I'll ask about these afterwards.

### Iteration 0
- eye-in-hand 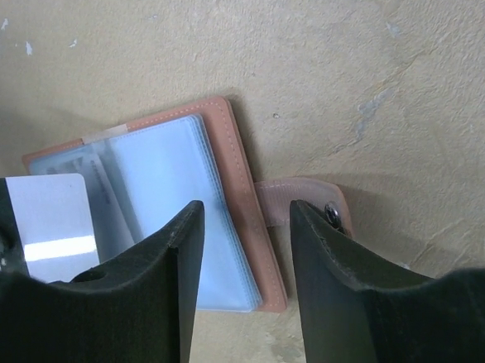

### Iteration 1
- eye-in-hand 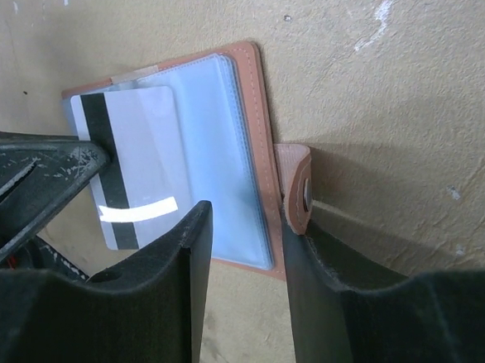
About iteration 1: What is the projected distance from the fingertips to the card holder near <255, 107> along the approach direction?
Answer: The fingertips would come level with the card holder near <255, 107> after a forward move of 2.7cm.
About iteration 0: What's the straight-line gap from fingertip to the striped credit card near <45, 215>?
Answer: From the end effector fingertips to the striped credit card near <45, 215> it is 10.1cm.
